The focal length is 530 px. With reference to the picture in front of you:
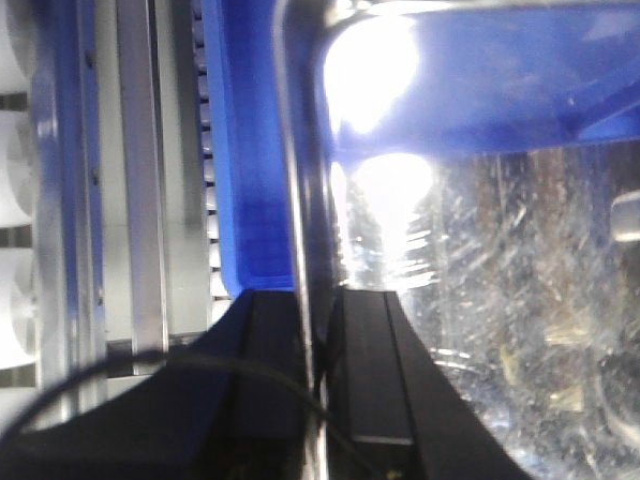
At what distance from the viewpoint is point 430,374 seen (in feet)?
0.287

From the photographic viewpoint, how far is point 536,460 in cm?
16.7

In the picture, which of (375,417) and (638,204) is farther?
(638,204)

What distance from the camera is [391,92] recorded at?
5.90 inches

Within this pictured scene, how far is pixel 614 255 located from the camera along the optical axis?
179mm

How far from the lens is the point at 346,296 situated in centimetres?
11.3

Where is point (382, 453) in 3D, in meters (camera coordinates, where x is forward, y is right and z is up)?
(0.072, 0.008, -0.028)

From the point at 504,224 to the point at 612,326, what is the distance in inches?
1.99

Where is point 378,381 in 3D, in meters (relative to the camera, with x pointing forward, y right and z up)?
(0.084, 0.009, -0.022)

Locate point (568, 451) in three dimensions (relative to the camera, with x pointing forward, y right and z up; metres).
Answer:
(0.173, 0.078, -0.066)

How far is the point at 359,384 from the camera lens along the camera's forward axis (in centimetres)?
8.3

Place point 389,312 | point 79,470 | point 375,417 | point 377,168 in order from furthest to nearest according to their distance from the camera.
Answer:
point 377,168, point 389,312, point 375,417, point 79,470

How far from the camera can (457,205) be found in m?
0.166

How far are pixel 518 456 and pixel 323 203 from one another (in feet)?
0.316

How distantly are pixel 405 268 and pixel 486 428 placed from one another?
87 mm

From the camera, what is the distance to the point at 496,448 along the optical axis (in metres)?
0.070

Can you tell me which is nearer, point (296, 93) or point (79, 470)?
point (79, 470)

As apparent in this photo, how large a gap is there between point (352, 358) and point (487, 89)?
0.377 feet

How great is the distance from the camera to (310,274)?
109mm

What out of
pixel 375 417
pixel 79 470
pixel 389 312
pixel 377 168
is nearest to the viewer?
pixel 79 470

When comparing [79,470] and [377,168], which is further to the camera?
[377,168]

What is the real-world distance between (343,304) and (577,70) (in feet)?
0.425

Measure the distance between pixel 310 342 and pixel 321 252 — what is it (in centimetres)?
2.5
